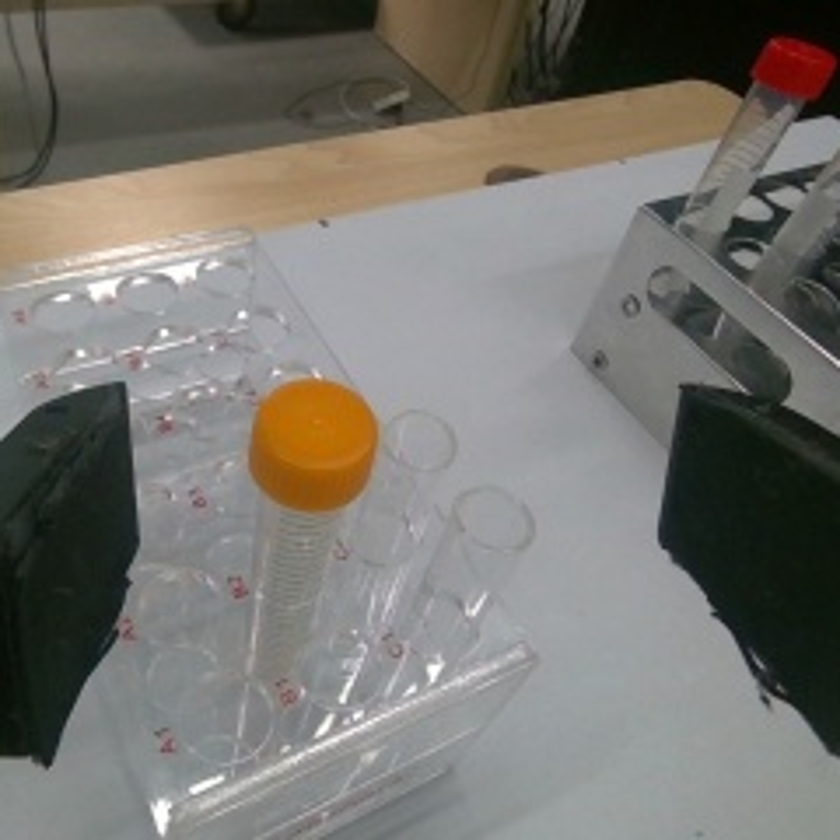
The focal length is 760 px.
<question>Could you tell me the width of the orange cap at x=313, y=439, in inches?</question>
<answer>0.8 inches.</answer>
<question>checking depth order, the orange cap at x=313, y=439 or the red screw cap at x=792, y=68 nearer the camera?
A. the red screw cap B. the orange cap</question>
<answer>B</answer>
